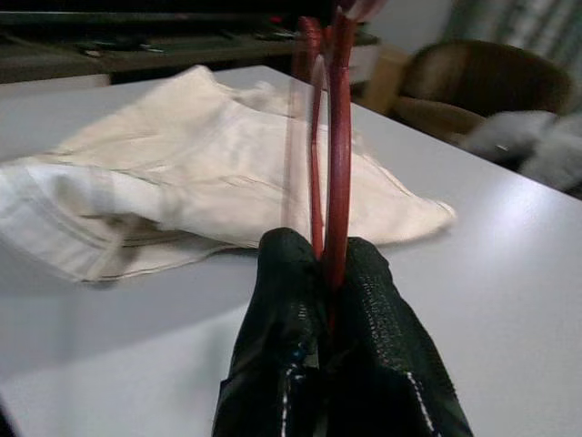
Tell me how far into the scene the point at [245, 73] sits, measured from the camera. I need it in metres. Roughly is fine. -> 0.82
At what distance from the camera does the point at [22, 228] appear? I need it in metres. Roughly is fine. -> 0.24
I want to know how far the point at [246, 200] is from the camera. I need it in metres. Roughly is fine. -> 0.32
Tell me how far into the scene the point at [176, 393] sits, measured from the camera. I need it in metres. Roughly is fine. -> 0.24
